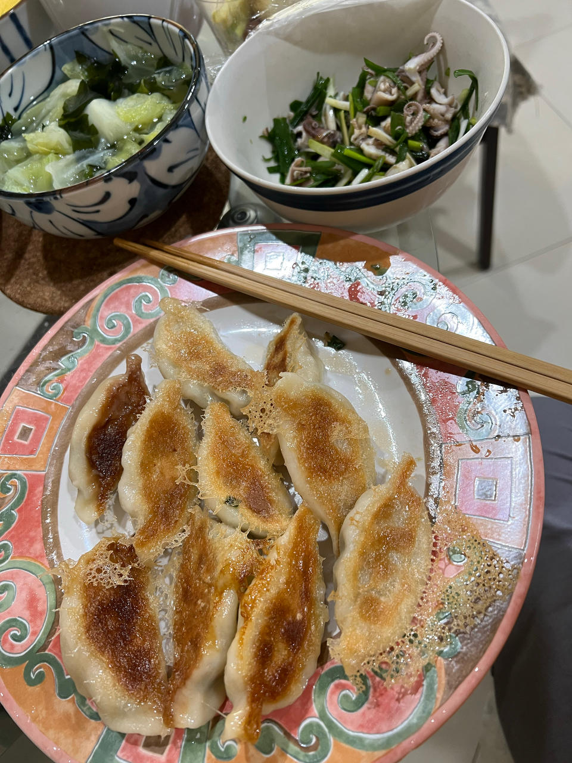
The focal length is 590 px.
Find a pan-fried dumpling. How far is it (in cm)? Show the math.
Pixel: (277, 631)
Edges: (245, 738), (311, 512)
Size in pixels = √((311 − 245)² + (738 − 512)²) = 235 px
True size ≈ 9.0 cm
Distance = focal length × true size / size in pixels = 590 × 9.0 / 235 = 22.6 cm
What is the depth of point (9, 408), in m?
0.292
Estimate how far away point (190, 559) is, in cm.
25.0
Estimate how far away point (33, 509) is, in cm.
27.3
